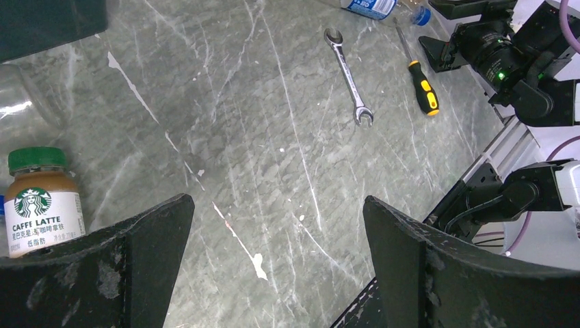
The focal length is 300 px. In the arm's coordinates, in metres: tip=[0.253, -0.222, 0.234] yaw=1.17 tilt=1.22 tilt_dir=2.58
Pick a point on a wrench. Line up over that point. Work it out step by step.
Wrench: at (333, 40)
Spot straight below the gripper: (207, 231)
Offset right in the picture ~ 0.170 m
Offset up in the picture ~ 0.311 m
Picture right, in the arm's axes = (cos(yaw), sin(yaw)) = (cos(1.17), sin(1.17)) = (0.390, 0.921)
Picture up, in the arm's axes = (-sin(yaw), cos(yaw)) = (-0.921, 0.390)
Move = offset right * picture right + offset up * picture up = 0.170 * (0.390, 0.921) + 0.311 * (-0.921, 0.390) = (-0.220, 0.278) m
New position = tip + move = (0.253, -0.222) + (-0.220, 0.278) = (0.033, 0.056) m
Length of the move = sqrt((-0.220)**2 + 0.278**2) = 0.355 m
Lined up before moving (within 0.02 m)? 0.355 >= 0.02, so no
